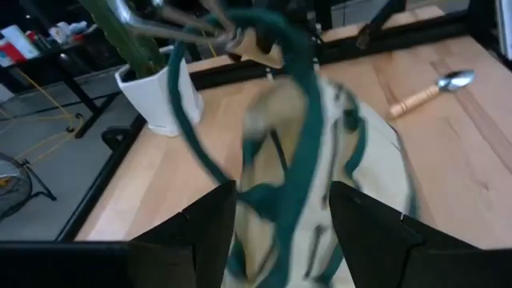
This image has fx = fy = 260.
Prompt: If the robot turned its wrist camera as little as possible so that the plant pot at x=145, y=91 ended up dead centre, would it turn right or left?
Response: Left.

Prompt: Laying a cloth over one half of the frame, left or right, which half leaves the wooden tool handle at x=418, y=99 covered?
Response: Right.

